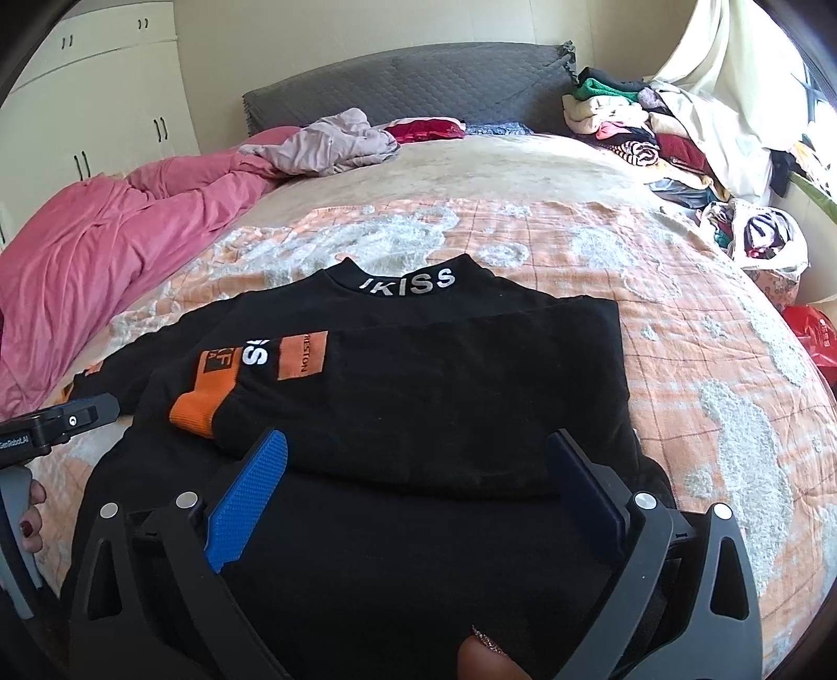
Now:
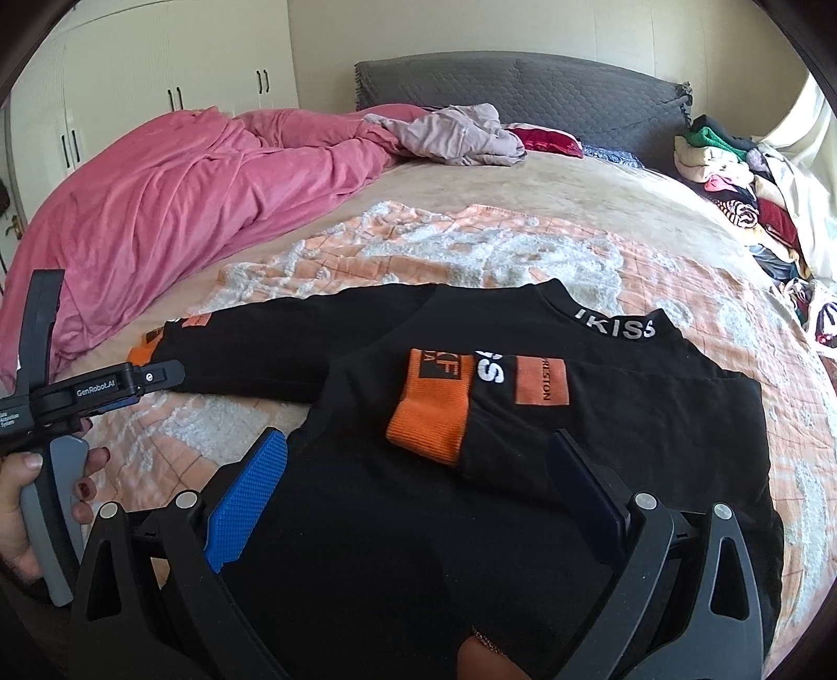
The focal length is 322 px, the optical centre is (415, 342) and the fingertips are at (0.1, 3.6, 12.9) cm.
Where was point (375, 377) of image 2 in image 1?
[181, 380]
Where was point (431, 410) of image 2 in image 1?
[201, 397]
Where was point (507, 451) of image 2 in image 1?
[246, 420]
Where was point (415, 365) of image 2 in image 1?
[202, 364]
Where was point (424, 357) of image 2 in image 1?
[209, 356]
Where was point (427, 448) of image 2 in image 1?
[194, 426]
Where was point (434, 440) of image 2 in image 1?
[198, 419]
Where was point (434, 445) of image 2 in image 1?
[198, 423]
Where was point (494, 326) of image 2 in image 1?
[281, 316]
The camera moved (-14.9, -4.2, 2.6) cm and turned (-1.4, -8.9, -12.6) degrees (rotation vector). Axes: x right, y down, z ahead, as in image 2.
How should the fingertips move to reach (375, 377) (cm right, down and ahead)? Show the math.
Same point in image 1: (181, 380)
Lens distortion: too large to triangulate
Estimated depth ≈ 24.2 cm
Right of the camera = (x - centre x) · depth / focal length = (375 - 415) · 24.2 / 322 = -3.0 cm
Down from the camera = (y - centre y) · depth / focal length = (377 - 342) · 24.2 / 322 = 2.6 cm
Offset = (right, down, depth) - fingertips = (-3.0, 2.6, 24.2) - (0.1, 3.6, 12.9) = (-3.1, -1.0, 11.3) cm
Would the fingertips close on that exact spot? no
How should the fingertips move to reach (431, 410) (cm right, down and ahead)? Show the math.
Same point in image 1: (201, 397)
Lens distortion: too large to triangulate
Estimated depth ≈ 20.9 cm
Right of the camera = (x - centre x) · depth / focal length = (431 - 415) · 20.9 / 322 = 1.0 cm
Down from the camera = (y - centre y) · depth / focal length = (410 - 342) · 20.9 / 322 = 4.4 cm
Offset = (right, down, depth) - fingertips = (1.0, 4.4, 20.9) - (0.1, 3.6, 12.9) = (0.9, 0.8, 8.0) cm
Would the fingertips close on that exact spot? no
